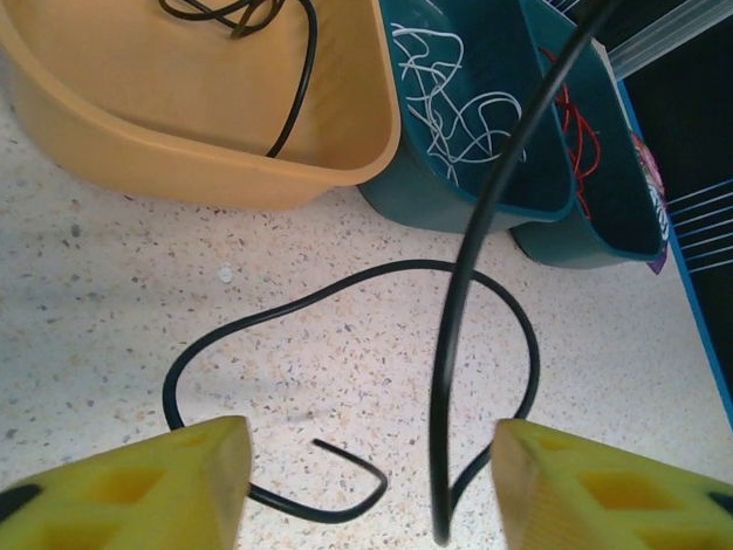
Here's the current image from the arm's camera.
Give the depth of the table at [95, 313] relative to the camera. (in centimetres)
About 17.8 cm.
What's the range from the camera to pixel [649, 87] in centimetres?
That's 73.4 cm.
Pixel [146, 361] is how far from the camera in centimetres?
Depth: 18.4 cm.
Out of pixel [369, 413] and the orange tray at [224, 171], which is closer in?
The orange tray at [224, 171], by the look of it.
